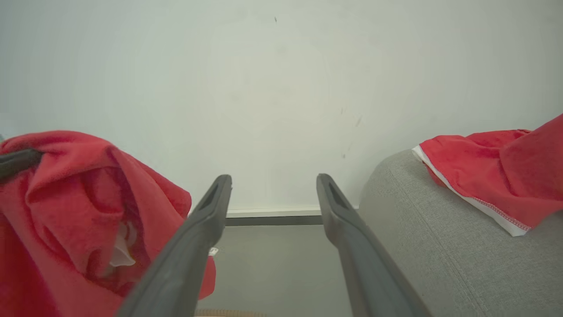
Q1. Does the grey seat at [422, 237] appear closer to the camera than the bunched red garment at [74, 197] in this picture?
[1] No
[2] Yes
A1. [1]

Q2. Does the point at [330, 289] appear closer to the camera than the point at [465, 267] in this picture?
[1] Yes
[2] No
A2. [2]

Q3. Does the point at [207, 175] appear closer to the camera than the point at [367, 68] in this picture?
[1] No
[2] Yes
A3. [1]

